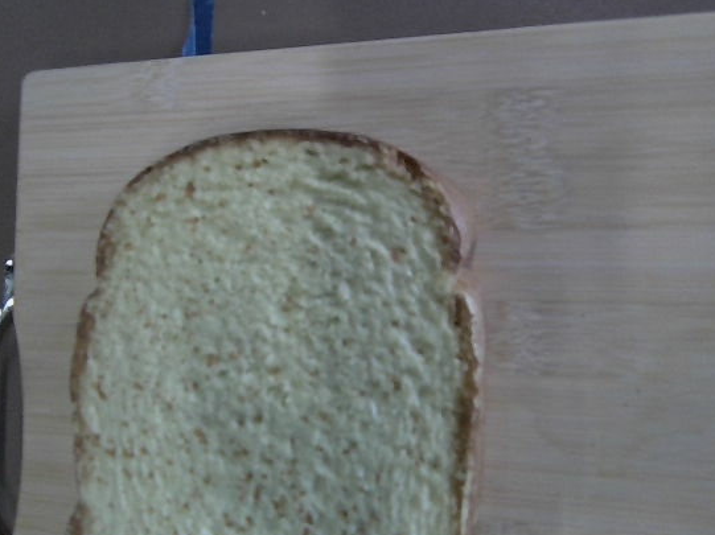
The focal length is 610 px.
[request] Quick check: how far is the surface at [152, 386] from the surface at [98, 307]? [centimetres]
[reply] about 2.8 centimetres
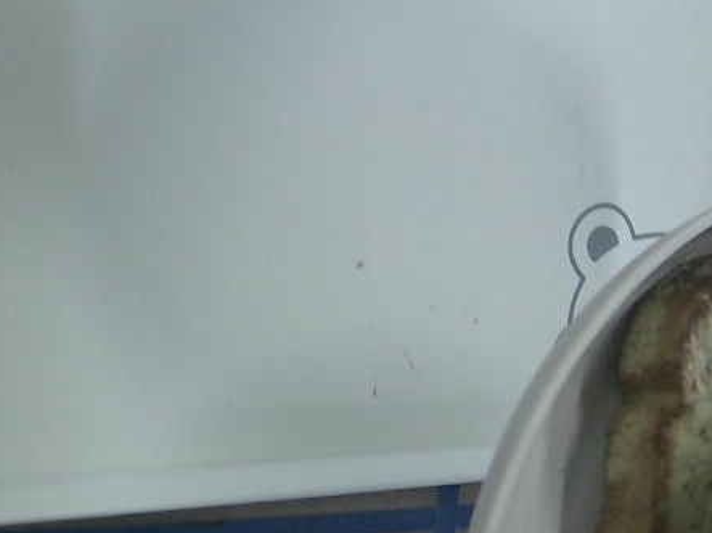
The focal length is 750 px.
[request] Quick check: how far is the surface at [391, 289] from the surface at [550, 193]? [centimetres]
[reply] about 7.9 centimetres
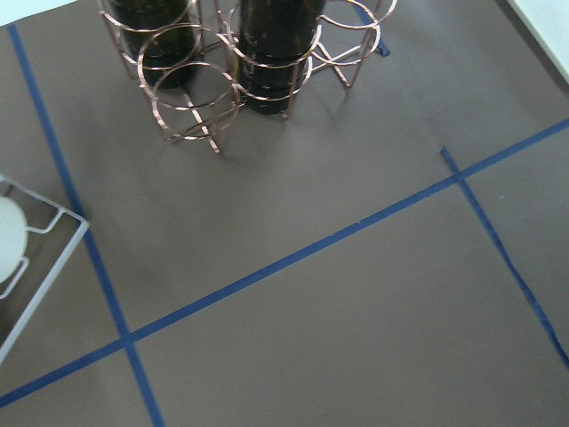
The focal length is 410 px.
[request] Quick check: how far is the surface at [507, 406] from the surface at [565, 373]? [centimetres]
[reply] about 7.7 centimetres
